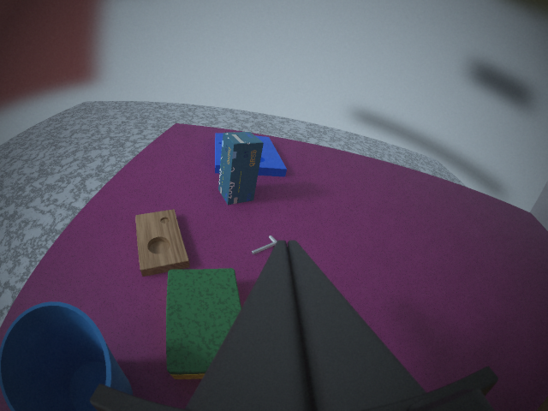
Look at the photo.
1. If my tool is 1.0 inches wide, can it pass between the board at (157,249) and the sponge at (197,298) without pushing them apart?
No
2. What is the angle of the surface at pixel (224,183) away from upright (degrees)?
0°
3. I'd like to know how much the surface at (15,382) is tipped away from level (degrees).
80°
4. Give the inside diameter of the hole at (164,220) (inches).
0.5 inches
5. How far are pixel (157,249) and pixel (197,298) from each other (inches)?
3.7 inches
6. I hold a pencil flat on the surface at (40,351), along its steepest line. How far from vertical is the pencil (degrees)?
10°
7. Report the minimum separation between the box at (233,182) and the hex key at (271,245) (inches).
3.1 inches
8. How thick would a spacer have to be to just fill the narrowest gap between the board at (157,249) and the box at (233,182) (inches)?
3.1 inches
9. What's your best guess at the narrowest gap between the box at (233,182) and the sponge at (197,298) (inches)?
5.3 inches
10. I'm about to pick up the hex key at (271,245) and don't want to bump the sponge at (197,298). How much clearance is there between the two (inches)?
1.9 inches
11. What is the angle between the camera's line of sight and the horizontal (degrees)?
35°
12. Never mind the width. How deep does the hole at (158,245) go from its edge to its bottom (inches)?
0.3 inches
